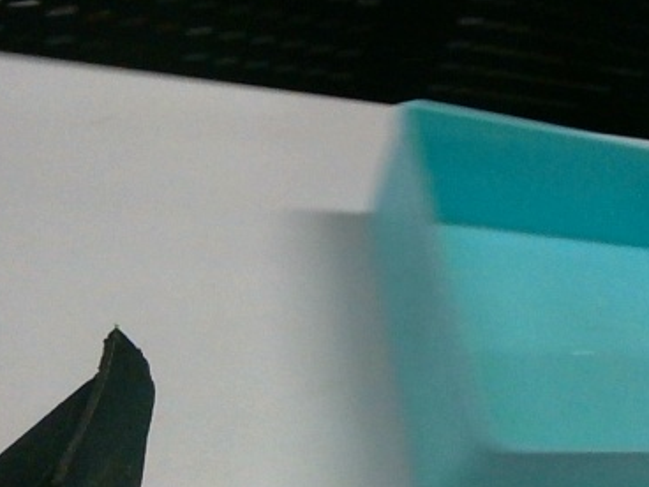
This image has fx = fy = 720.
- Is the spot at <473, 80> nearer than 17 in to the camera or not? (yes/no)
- no
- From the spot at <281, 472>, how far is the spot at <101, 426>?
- approximately 11.2 in
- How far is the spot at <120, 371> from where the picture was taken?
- approximately 3.6 in
